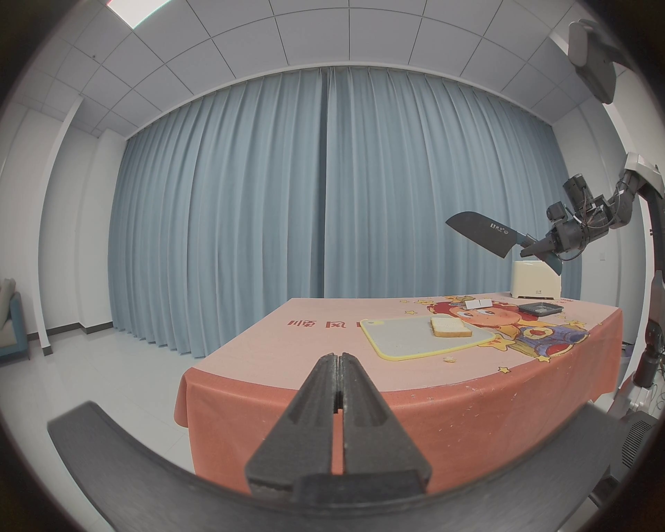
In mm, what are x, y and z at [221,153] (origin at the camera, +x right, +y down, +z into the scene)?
(-1014, -1028, 1324)

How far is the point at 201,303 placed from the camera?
1.318 m

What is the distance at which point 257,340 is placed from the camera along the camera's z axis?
1.069ft

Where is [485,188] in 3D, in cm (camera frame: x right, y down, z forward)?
(126.7, -63.2, 112.4)

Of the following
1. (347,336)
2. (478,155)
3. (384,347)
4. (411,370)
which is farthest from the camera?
(478,155)

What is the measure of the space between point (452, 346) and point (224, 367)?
0.373m

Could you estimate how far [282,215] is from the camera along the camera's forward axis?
1258mm

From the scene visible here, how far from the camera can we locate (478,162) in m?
1.122

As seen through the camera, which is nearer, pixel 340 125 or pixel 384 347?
pixel 384 347

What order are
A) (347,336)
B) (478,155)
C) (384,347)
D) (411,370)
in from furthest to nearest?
(478,155), (347,336), (384,347), (411,370)

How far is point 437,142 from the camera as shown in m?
1.159

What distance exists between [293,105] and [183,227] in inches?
58.54

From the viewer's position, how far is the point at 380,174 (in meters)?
1.209

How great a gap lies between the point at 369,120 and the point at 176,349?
2793 mm

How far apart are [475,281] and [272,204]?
1688 millimetres

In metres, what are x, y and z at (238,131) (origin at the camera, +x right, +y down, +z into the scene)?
(-0.870, -1.254, 1.319)

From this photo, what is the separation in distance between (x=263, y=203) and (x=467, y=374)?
4.695 ft

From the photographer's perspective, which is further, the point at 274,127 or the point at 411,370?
the point at 274,127

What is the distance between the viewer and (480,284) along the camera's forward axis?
1.176 metres

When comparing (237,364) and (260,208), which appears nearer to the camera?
(237,364)

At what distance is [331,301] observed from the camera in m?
0.683

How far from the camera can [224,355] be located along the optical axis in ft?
0.837

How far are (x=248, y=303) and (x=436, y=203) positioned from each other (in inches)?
64.05
